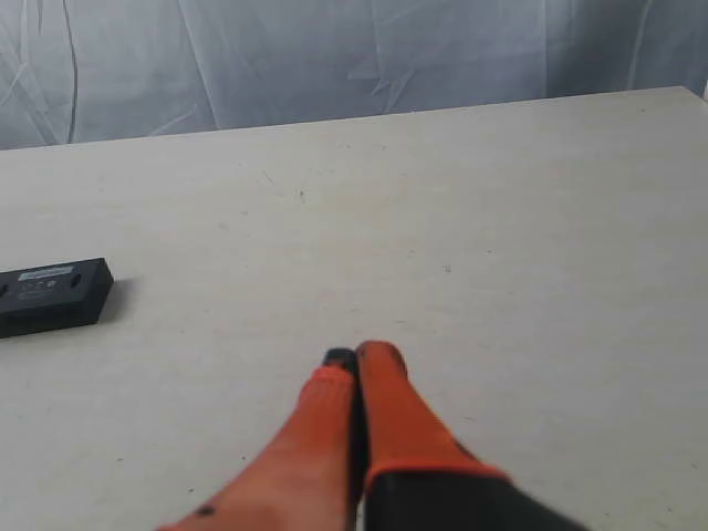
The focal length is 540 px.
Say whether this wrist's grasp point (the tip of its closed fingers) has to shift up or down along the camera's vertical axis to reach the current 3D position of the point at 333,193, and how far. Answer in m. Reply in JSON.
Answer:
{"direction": "up", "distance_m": 0.082}

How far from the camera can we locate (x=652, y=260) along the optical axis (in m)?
0.40

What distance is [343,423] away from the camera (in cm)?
8.6

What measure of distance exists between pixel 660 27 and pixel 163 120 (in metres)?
0.69

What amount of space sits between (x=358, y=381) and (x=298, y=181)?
1.551ft

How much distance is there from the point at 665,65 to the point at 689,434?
0.60 metres

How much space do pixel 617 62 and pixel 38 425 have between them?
75.4 centimetres

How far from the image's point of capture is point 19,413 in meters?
0.35

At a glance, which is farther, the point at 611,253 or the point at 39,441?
the point at 611,253

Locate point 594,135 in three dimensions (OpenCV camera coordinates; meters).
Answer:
(0.251, -0.111, 0.573)

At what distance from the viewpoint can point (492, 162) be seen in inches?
21.62

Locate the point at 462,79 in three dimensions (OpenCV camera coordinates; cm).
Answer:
(15.1, -22.6, 75.7)

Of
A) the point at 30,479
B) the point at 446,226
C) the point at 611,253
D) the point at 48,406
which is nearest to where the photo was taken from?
the point at 30,479

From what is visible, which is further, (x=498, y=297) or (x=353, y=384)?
(x=498, y=297)

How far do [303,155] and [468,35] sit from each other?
29.4 centimetres

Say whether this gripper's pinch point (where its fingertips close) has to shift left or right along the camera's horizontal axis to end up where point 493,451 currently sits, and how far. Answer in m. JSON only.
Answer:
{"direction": "right", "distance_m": 0.072}

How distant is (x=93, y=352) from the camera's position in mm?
384

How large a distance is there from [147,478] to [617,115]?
1.885ft

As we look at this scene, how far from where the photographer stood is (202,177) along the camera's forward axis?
0.59 meters

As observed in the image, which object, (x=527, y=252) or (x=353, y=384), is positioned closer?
(x=353, y=384)

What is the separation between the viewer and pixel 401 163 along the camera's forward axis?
571 millimetres

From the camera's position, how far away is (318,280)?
0.42 meters

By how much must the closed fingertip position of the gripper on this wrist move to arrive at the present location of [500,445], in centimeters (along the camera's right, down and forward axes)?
(7.6, 7.4, 17.1)

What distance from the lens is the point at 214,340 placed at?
38.1 cm

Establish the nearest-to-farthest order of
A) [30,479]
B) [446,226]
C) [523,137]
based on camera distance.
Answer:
1. [30,479]
2. [446,226]
3. [523,137]

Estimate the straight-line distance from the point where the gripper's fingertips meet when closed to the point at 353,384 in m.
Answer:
0.02

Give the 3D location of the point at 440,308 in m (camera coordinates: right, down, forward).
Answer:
(0.061, 0.046, 0.383)
